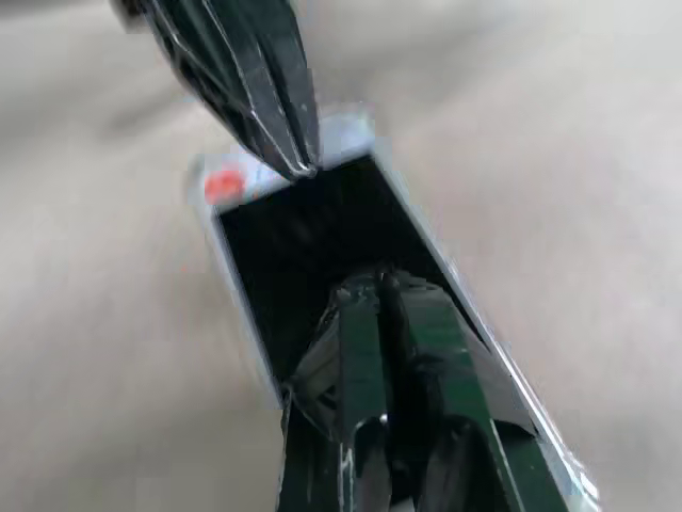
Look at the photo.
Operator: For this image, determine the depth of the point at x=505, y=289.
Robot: Somewhere near 4.2 inches.
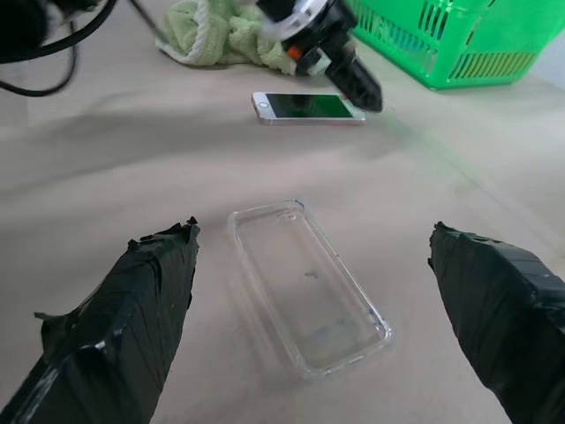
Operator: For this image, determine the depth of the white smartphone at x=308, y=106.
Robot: Somewhere near 14.3 inches.
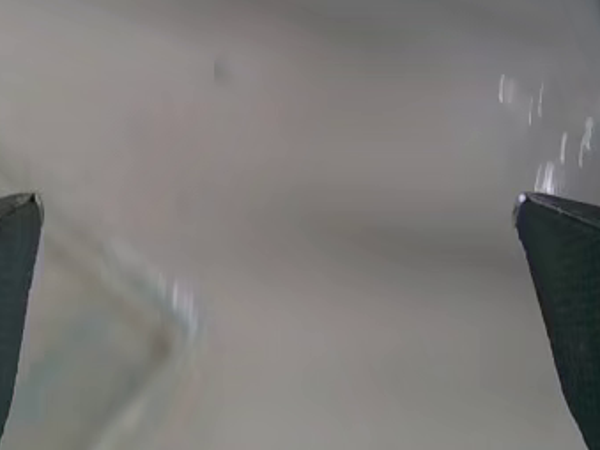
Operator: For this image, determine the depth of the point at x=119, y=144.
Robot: Somewhere near 7.4 inches.
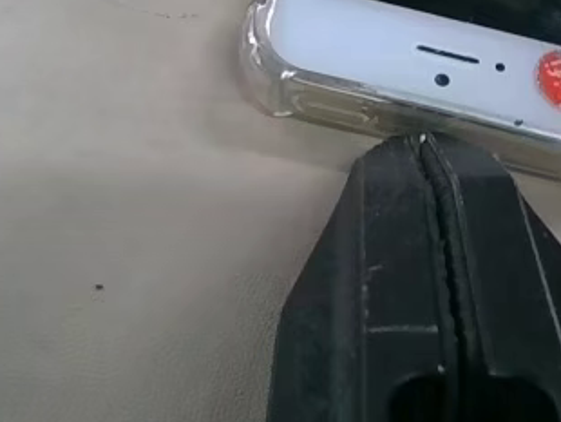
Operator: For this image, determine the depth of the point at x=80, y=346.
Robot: Somewhere near 3.8 inches.
